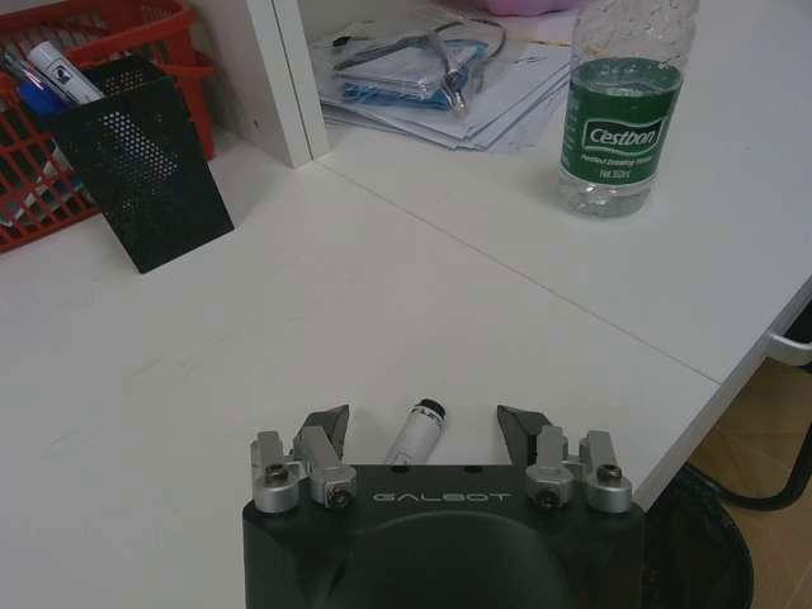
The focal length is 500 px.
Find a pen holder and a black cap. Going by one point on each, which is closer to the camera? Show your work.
Pen holder: pixel (131, 145), depth ≈ 29.2 cm
Black cap: pixel (426, 402), depth ≈ 22.5 cm
Compare the depths: 22.5 < 29.2
Answer: black cap
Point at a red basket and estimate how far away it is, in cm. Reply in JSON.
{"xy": [43, 199], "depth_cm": 37.0}
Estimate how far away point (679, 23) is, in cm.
24.5
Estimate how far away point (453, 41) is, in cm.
50.6
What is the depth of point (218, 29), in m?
0.39
